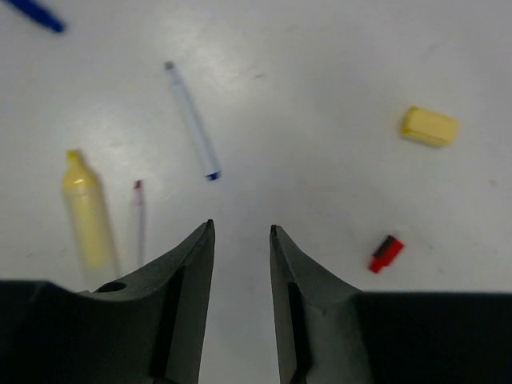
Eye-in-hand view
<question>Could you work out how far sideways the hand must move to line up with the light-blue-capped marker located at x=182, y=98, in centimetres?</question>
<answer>4.9 centimetres left</answer>
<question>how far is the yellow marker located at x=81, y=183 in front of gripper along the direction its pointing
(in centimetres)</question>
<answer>about 6.8 centimetres</answer>
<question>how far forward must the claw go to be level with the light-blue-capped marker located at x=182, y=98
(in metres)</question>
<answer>about 0.118 metres</answer>
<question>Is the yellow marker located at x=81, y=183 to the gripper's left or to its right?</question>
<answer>left</answer>
